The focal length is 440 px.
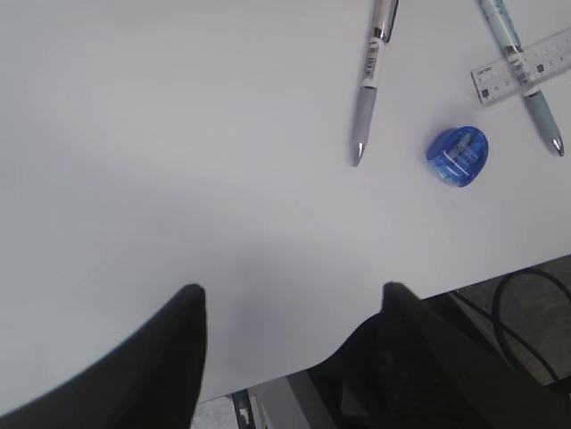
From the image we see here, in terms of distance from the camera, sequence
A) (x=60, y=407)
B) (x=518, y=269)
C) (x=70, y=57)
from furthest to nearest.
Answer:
(x=518, y=269)
(x=70, y=57)
(x=60, y=407)

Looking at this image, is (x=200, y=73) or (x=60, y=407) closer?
(x=60, y=407)

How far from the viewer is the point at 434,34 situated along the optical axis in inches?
12.65

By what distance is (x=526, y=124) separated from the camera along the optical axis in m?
0.343

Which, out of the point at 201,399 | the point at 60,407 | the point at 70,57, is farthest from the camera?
the point at 201,399

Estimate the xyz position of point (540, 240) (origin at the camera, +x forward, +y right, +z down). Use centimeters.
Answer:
(35.5, 20.3, 3.3)

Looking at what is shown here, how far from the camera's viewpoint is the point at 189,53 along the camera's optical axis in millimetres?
288

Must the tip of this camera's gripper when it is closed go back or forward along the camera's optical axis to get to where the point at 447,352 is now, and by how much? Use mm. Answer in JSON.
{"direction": "back", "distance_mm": 37}

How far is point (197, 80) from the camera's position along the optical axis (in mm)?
290

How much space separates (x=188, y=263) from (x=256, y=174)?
7.6 cm

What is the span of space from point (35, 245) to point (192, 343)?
0.220 m

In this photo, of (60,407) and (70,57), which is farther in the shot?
(70,57)

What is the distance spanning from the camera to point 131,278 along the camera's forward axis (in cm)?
29.1

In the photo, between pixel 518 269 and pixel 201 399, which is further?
pixel 518 269

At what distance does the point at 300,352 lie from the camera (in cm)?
32.0

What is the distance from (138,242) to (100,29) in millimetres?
136

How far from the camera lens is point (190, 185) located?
11.58 inches

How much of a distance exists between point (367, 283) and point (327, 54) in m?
0.168

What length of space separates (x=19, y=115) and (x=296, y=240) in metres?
0.193

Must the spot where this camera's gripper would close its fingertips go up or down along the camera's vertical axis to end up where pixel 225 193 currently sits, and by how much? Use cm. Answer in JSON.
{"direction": "up", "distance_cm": 3.6}

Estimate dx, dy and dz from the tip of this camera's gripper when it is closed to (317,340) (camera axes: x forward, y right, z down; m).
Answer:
(0.202, 0.020, 0.071)

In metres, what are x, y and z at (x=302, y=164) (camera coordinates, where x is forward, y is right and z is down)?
(0.309, 0.012, -0.025)

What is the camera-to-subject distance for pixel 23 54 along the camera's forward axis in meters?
0.268

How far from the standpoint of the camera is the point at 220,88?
29.3cm

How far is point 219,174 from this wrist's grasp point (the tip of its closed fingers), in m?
0.190

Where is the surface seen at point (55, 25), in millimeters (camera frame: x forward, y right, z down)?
(271, -141, -106)

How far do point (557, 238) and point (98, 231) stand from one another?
34.7cm
